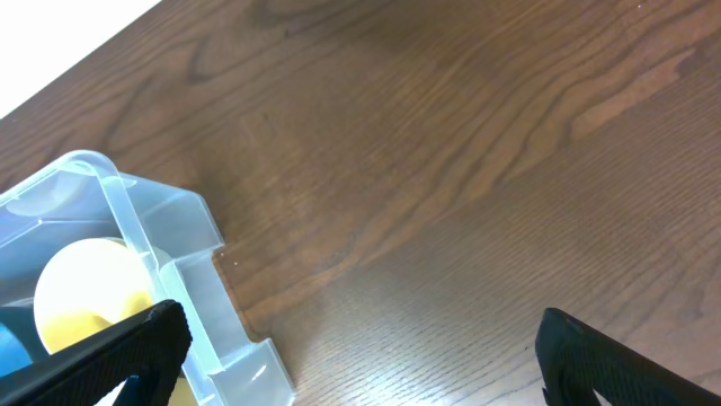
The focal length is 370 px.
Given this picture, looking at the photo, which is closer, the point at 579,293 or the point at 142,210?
the point at 142,210

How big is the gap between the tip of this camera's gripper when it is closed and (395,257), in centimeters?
25.1

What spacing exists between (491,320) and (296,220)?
0.203 meters

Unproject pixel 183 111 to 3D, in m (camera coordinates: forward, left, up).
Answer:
(0.381, 0.182, 0.095)

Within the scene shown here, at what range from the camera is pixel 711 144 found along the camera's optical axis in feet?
1.000

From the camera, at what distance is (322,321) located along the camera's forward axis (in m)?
0.352

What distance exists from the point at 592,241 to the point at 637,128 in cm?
10.6

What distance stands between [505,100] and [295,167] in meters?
0.206

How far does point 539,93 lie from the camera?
1.073 ft

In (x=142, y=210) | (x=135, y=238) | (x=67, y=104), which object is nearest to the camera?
(x=135, y=238)

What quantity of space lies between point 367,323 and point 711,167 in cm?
32.4

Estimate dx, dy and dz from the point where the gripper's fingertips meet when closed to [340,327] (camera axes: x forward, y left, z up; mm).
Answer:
(254, 15, -86)

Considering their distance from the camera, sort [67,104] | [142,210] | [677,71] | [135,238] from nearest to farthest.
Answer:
[135,238] < [142,210] < [677,71] < [67,104]

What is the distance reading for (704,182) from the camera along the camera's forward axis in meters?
0.305

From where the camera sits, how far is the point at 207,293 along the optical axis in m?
0.342

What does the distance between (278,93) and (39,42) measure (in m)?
0.288

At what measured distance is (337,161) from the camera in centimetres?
35.4

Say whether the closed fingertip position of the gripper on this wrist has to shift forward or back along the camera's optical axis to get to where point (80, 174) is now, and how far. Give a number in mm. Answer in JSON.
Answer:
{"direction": "forward", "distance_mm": 158}

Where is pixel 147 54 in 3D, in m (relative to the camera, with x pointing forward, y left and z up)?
(0.390, 0.226, 0.158)

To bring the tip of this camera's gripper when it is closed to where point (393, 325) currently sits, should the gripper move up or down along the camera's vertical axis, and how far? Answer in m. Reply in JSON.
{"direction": "down", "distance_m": 0.081}

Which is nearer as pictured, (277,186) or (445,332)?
(445,332)

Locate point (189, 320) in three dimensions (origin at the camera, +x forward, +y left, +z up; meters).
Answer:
(0.248, 0.114, -0.081)

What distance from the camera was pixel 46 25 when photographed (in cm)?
40.4

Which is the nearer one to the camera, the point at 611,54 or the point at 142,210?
the point at 142,210

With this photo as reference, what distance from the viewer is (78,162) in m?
0.244

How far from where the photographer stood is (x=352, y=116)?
13.90 inches

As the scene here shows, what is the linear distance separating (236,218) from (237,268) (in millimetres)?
51
